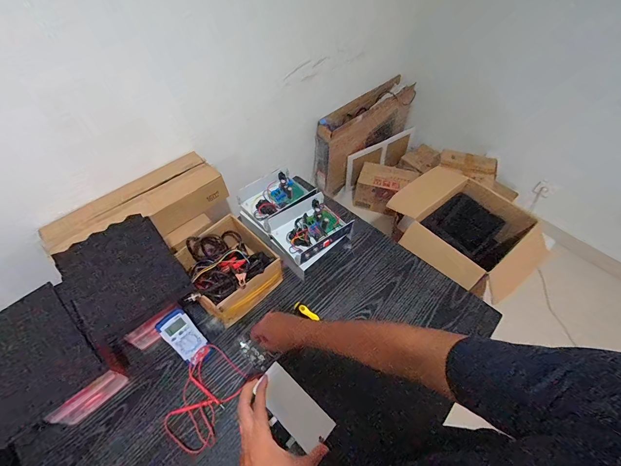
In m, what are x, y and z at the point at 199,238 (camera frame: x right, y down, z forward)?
(-0.290, 0.014, 0.771)

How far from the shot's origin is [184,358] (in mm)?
677

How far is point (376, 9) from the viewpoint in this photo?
139.3 centimetres

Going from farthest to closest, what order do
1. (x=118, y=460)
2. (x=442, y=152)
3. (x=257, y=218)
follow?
(x=442, y=152) → (x=257, y=218) → (x=118, y=460)

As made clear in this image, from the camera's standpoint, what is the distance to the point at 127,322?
0.639 meters

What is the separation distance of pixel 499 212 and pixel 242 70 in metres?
1.269

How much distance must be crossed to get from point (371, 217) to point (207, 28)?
4.312ft

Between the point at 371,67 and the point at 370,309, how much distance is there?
1.434 metres

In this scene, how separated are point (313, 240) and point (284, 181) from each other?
21.8cm

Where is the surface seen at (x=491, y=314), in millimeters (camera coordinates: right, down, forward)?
(480, 215, 781)

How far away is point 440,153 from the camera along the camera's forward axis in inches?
68.56

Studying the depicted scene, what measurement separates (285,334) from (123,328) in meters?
0.354

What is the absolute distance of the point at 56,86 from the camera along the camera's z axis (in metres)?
1.034

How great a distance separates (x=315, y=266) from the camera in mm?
859

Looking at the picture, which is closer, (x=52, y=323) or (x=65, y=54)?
(x=52, y=323)

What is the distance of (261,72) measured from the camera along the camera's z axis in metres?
1.419

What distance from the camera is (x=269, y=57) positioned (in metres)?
1.381

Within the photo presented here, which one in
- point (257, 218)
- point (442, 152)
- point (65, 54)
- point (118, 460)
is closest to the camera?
point (118, 460)

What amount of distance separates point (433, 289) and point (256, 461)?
1.942 feet

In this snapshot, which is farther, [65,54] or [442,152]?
[442,152]

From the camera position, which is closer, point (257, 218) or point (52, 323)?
point (52, 323)

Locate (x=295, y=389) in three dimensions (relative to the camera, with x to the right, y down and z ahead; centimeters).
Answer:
(-2.5, 26.5, 50.0)

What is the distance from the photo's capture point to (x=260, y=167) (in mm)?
1567
